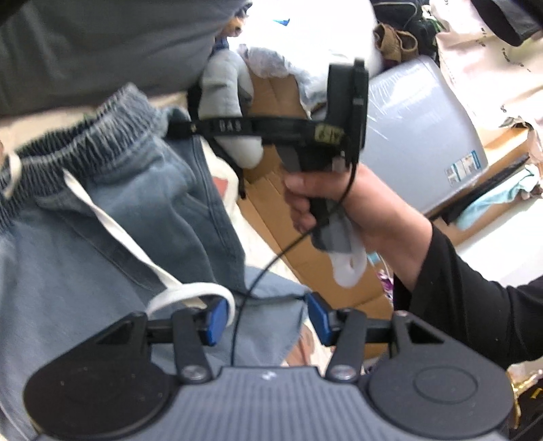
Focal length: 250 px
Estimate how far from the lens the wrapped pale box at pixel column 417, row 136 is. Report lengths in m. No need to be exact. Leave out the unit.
0.60
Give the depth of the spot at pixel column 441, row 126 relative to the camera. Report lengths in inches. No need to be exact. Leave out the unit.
22
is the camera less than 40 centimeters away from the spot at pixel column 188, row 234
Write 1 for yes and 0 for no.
1
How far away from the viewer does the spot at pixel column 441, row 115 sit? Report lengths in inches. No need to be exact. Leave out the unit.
22
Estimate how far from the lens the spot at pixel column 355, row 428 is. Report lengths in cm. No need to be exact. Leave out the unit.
4
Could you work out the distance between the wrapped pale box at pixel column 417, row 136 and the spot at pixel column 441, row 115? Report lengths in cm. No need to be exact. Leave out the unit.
11
